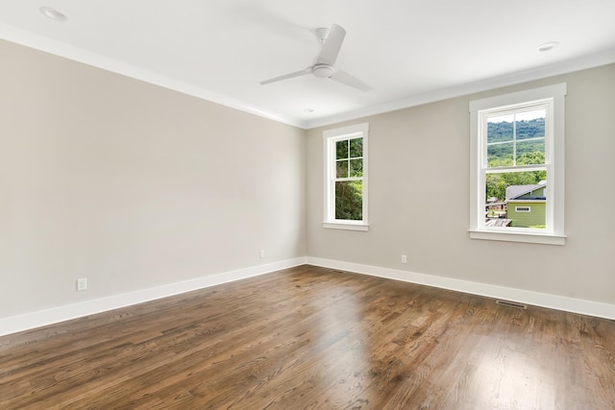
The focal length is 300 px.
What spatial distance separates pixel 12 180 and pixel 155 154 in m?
1.30

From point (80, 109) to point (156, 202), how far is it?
1211 millimetres

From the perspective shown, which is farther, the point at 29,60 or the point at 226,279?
the point at 226,279

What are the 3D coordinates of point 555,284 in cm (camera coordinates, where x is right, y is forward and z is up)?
(278, 332, -89)

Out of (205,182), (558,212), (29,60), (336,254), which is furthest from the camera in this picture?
(336,254)

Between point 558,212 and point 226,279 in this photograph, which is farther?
point 226,279

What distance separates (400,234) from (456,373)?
262cm

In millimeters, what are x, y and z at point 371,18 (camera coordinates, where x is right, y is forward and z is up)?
(533, 2469, 1554)

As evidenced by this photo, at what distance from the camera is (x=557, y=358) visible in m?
2.23

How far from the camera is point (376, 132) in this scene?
4805 mm

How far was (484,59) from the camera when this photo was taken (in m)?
3.16

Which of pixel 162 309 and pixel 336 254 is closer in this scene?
pixel 162 309

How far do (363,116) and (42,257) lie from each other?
14.8 ft

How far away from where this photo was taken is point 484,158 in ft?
12.6

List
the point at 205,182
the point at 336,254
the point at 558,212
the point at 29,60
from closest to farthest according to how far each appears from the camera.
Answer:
the point at 29,60 → the point at 558,212 → the point at 205,182 → the point at 336,254

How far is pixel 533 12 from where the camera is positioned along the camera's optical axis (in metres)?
2.38

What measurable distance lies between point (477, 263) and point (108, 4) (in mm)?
4681

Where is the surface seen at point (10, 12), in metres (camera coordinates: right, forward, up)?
(-2.43, 2.42, 1.58)

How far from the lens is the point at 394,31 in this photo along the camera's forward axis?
2.64 metres

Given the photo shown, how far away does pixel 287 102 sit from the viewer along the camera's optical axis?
4.57 meters

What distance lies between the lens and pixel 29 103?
2.77m

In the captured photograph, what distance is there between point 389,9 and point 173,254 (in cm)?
354

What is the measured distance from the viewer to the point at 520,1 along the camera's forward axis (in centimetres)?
225
